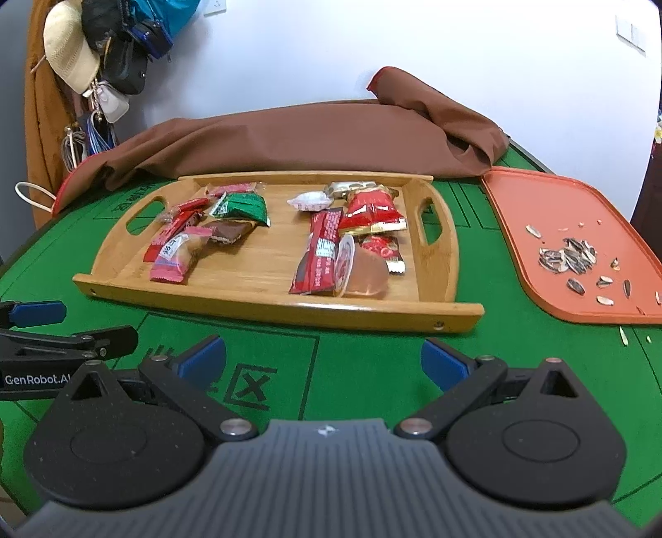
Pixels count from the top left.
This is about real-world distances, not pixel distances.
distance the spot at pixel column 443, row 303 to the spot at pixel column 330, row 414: 10.7 cm
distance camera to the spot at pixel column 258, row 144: 47.0 cm
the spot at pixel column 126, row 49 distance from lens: 56.0 cm
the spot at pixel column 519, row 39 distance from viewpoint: 62.4 cm
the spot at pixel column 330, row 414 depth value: 17.2 cm
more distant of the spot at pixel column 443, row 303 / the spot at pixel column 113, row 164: The spot at pixel column 113, row 164
